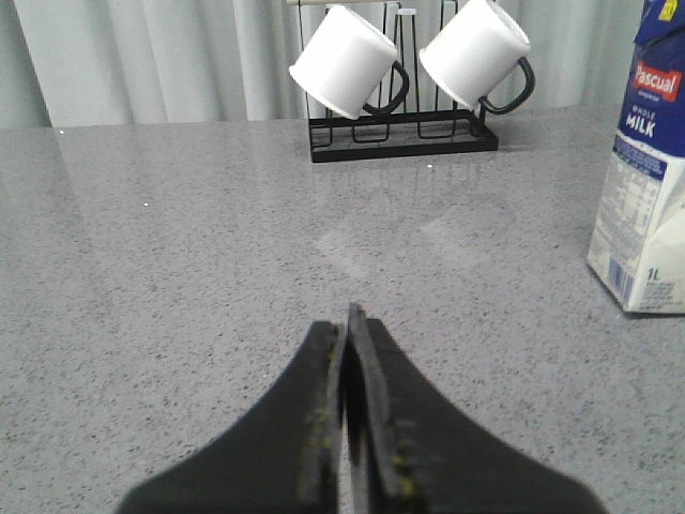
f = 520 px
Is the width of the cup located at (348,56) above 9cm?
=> yep
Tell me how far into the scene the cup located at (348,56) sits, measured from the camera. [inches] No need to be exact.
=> 21in
